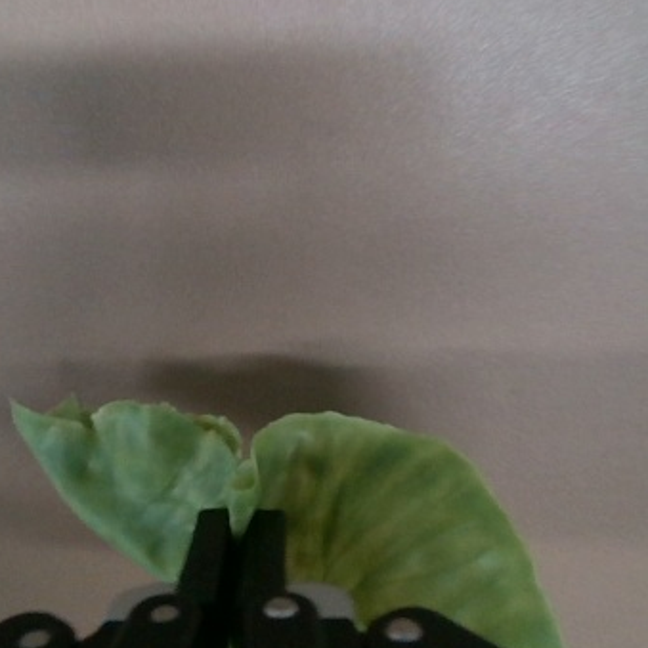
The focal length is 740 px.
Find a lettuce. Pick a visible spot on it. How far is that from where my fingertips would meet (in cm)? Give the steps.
Where the fingertips would meet: at (241, 547), depth ≈ 16.4 cm
Lettuce: at (396, 522), depth ≈ 15.5 cm
Forward = object depth - fingertip depth = 15.5 - 16.4 = -0.9 cm
Right of the fingertips ≈ 3.3 cm
Down from the fingertips ≈ -0.8 cm
Distance = sqrt(forward^2 + right^2 + down^2) = sqrt((-0.9)^2 + 3.3^2 + (-0.8)^2) = 3.5 cm
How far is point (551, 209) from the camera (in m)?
0.20
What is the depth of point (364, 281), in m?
0.21
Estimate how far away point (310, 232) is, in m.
0.21
